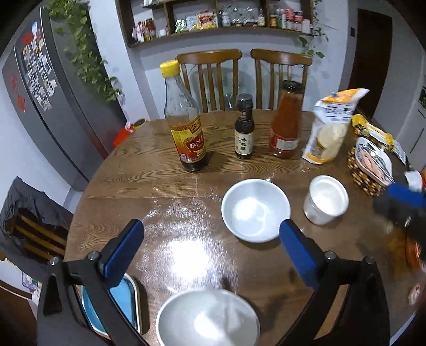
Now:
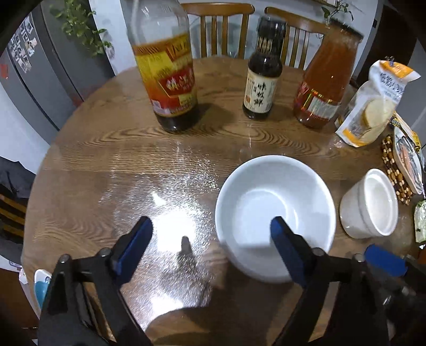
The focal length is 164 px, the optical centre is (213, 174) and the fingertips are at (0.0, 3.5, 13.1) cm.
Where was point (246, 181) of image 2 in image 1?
[237, 195]
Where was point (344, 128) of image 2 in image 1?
[307, 153]
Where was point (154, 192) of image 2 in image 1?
[186, 208]
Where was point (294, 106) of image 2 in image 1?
[269, 145]
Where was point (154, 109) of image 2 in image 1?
[181, 158]
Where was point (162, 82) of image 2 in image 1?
[187, 144]
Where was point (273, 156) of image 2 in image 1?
[250, 179]
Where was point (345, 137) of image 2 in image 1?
[309, 159]
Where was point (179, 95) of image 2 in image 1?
[196, 150]
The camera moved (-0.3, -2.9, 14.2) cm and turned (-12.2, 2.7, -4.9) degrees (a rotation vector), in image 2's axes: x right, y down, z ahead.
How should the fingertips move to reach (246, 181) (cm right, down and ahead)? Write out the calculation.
Same point in image 1: (237, 195)
Lens distortion: small
Corrected for the turn = (237, 195) rotated by (12.2, -2.7, 4.9) degrees = (229, 162)
Disparity in y = 162 − 181 = -19 px
Pixels from centre = 162 − 174 = -12 px
Depth = (focal length × move down − pixels from centre × move ahead) / disparity = (164 × (-2.9) − (-12) × 14.2) / (-19) = (-475.6 − (-170.4)) / (-19) = -305.2 / (-19) = 16.1 cm
Right of the camera = (x − centre x) × depth / focal length = (246 − 213) × 16.1 / 164 = 3.2 cm
Down from the camera = (y − centre y) × depth / focal length = (181 − 174) × 16.1 / 164 = 0.7 cm
Offset = (right, down, depth) − fingertips = (3.2, 0.7, 16.1) − (0.0, 3.5, 13.1) = (3.2, -2.8, 3.0) cm
Between the fingers? no
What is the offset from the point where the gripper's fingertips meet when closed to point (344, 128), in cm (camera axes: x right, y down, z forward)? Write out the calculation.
Same point in image 1: (307, 153)
Lens distortion: too large to triangulate
Depth by eye ≈ 20.8 cm
Right of the camera ≈ 22.6 cm
Down from the camera ≈ -7.9 cm
Offset = (right, down, depth) − fingertips = (22.6, -7.9, 20.8) − (0.0, 3.5, 13.1) = (22.6, -11.4, 7.7) cm
Between the fingers? no
